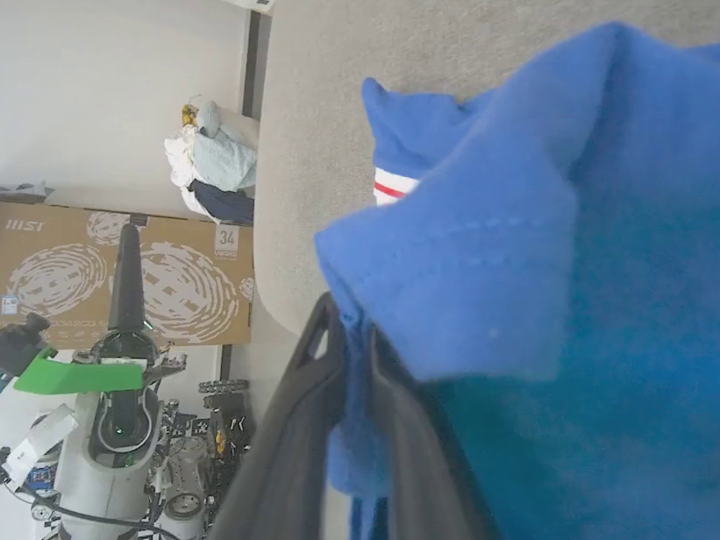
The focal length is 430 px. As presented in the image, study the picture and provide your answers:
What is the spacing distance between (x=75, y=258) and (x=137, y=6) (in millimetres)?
867

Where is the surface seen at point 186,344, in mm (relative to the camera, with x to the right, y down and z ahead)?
(-608, 263, 1492)

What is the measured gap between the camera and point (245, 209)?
148.9cm

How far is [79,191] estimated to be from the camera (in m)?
1.39

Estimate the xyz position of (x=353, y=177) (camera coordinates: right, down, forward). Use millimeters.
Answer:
(-4, -67, 310)

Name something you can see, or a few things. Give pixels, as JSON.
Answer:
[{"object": "cardboard box", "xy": [113, 275]}, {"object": "garment", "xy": [658, 301]}]

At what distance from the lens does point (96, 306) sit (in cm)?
134.3

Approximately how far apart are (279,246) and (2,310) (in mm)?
1258

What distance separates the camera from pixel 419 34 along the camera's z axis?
24.8 centimetres

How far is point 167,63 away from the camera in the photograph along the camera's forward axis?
1.48 metres

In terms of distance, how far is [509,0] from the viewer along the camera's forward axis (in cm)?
19.5

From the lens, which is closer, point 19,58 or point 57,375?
point 57,375

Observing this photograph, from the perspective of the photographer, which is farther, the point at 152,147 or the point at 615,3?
the point at 152,147

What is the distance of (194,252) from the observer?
4.861ft

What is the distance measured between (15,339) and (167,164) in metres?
1.38

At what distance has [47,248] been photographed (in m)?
1.27

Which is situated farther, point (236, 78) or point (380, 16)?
point (236, 78)

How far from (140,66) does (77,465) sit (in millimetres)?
1522
